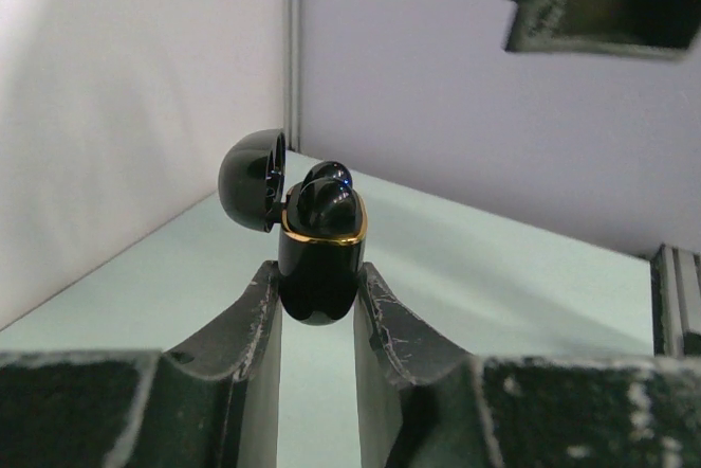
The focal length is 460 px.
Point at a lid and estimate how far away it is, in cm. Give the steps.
Pixel: (252, 166)
Edge pixels: (219, 175), (283, 181)
Span in pixels = √((283 - 219)² + (181 - 175)²) = 64 px
Actual span ≈ 1.7 cm
Distance from the camera = focal length · actual span / span in pixels = 460 · 1.7 / 64 = 12.2 cm
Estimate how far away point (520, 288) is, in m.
0.66
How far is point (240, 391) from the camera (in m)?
0.06
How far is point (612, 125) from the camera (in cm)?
70.6
